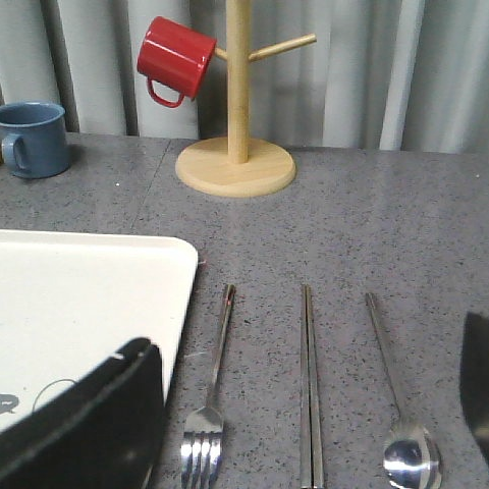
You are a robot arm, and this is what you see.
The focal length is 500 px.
Q1. If the spoon at <412, 453> slid sideways at a constant speed, which way, right or left, would get it out of the photo later?
A1. Left.

Q2. Which way do you tap the spoon at <412, 453>, right or left in this view, to open the gap between it and the fork at <203, 427>?
A2. Right.

